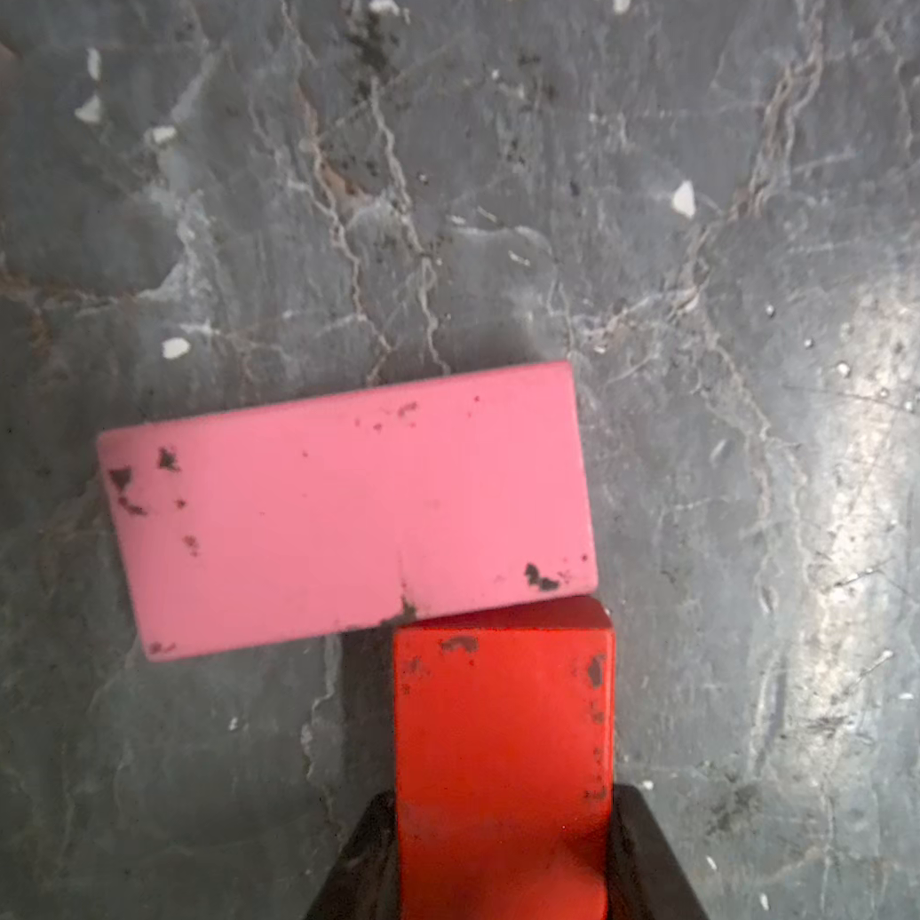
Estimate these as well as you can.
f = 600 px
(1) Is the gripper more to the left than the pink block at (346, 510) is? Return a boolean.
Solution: false
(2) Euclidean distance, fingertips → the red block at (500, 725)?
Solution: ~33 mm
